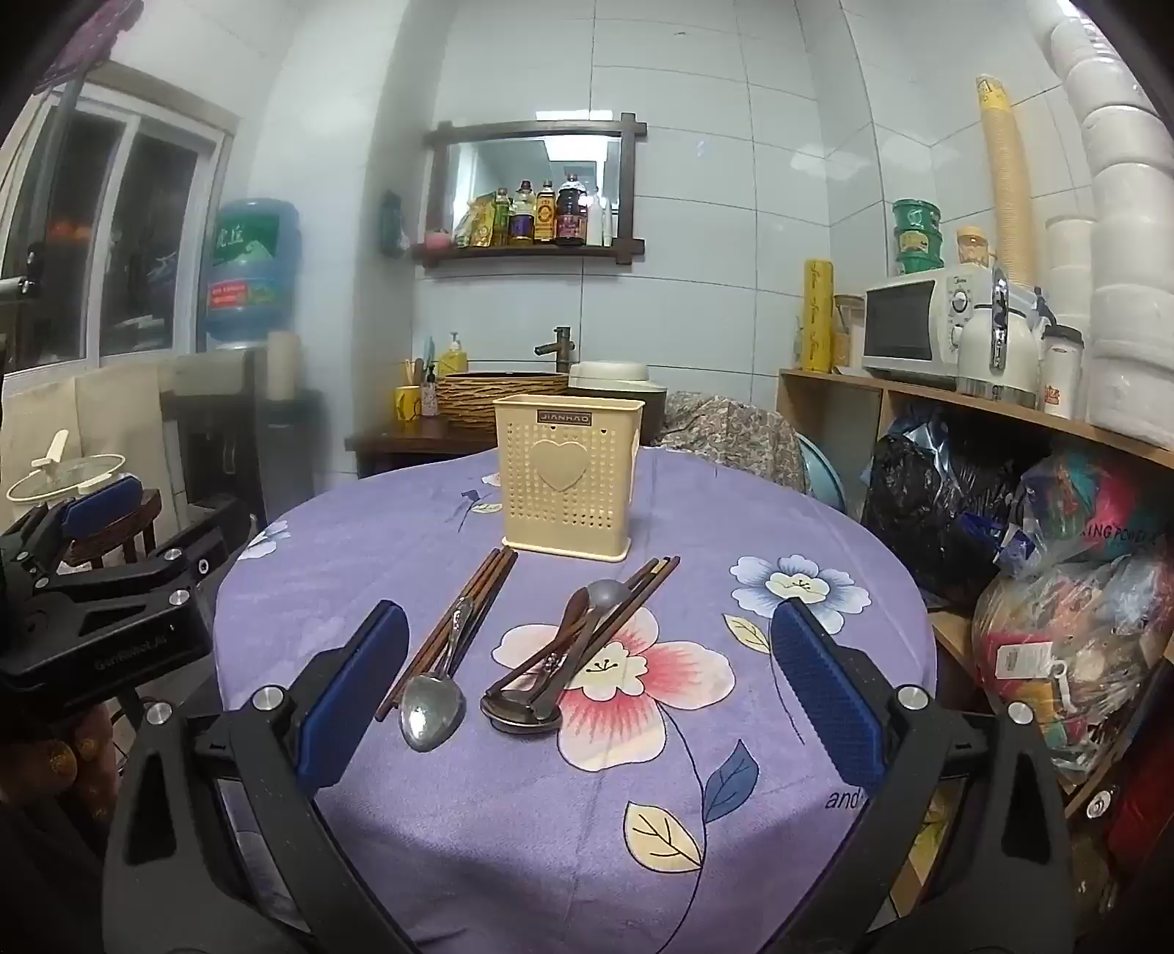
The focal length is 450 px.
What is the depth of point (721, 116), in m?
1.20
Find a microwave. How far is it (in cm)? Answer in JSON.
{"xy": [915, 316], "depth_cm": 78.7}
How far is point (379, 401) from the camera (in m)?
1.25
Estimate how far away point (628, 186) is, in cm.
127.6
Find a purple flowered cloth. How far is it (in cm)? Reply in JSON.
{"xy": [682, 809], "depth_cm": 17.3}
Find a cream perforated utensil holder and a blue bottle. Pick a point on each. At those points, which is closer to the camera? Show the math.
Cream perforated utensil holder: at (564, 452), depth ≈ 42.6 cm
Blue bottle: at (258, 236), depth ≈ 78.9 cm
Compare the depths: 42.6 < 78.9
Closer to the camera: cream perforated utensil holder
